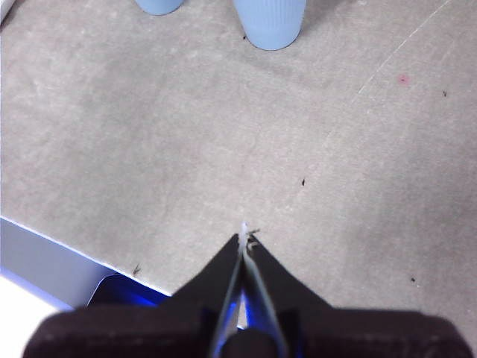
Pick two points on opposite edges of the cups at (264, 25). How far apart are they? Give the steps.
True span ≈ 5.4 cm
Opposite edges: (242, 25), (301, 25)
Span in pixels = 301 - 242 = 59 px
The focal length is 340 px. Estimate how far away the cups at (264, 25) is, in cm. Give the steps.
Distance = focal length * true span / span in pixels = 340 * 5.4 / 59 = 31.1 cm
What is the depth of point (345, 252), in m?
0.274
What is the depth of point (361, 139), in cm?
29.9
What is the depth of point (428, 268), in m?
0.262
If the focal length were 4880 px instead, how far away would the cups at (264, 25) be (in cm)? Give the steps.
Distance = focal length * true span / span in pixels = 4880 * 5.4 / 59 = 446.6 cm
